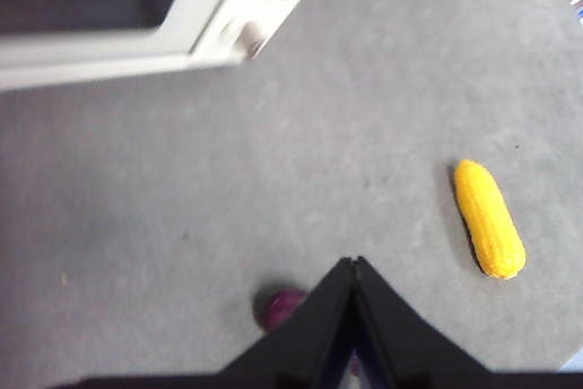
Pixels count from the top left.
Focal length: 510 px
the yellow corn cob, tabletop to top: 4.0 cm
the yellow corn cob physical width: 4.5 cm
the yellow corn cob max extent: 13.4 cm
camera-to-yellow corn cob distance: 52.5 cm
